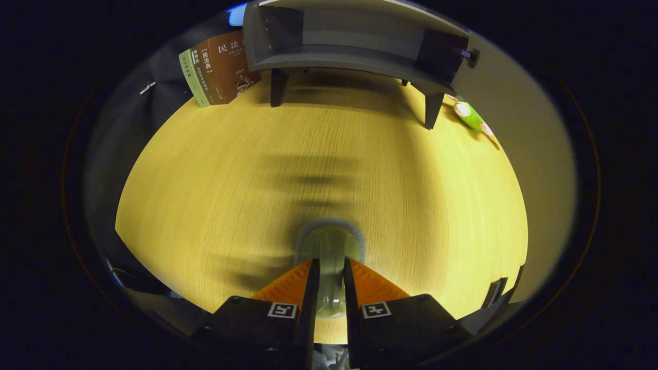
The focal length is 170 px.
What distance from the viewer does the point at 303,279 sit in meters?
0.107

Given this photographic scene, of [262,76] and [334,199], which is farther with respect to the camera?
[262,76]

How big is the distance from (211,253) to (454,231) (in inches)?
13.78

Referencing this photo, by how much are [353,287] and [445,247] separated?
0.172 m

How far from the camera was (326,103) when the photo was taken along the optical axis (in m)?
0.281

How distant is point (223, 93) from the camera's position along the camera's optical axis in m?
0.270

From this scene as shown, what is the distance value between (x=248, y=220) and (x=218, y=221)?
0.050 meters

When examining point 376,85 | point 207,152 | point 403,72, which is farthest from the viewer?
point 376,85

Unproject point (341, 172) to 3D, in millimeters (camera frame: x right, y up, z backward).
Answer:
(11, 30, -224)

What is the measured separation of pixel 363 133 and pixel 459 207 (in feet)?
0.682

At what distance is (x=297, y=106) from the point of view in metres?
0.276

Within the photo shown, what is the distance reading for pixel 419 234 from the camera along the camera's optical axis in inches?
7.66

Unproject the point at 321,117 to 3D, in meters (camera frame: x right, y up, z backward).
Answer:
(-0.020, 0.146, -0.264)

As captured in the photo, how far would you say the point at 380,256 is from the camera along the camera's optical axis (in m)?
0.183

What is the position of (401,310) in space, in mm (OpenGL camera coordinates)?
(35, -70, -60)

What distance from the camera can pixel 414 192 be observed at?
21.7 centimetres

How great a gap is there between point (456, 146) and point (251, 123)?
0.399m

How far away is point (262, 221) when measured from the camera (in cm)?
19.5

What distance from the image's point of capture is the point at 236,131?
252 mm

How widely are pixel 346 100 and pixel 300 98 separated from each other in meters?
0.093

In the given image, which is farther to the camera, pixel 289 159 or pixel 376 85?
pixel 376 85

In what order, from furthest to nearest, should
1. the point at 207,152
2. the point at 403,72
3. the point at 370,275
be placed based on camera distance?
the point at 207,152 > the point at 403,72 > the point at 370,275

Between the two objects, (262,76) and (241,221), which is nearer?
(241,221)
